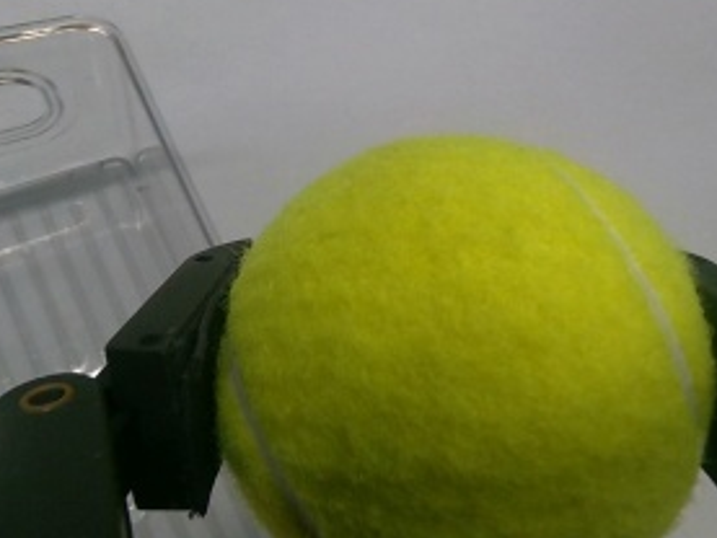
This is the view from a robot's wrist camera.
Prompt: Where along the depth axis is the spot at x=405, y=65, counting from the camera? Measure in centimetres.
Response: 28.1 centimetres

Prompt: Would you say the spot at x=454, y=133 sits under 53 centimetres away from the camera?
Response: yes

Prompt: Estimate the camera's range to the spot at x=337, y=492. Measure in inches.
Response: 2.2 inches

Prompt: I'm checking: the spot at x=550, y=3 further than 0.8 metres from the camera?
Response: no

